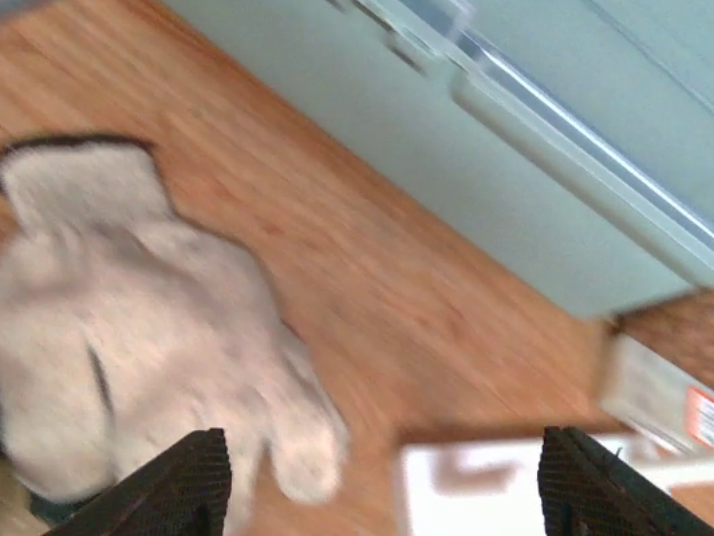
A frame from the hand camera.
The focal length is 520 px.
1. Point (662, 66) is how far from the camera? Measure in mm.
Approx. 199 millimetres.
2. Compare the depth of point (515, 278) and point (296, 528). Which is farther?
Point (515, 278).
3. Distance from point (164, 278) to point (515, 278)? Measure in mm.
Approx. 212 millimetres.
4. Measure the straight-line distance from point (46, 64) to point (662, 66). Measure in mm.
Approx. 295 millimetres.
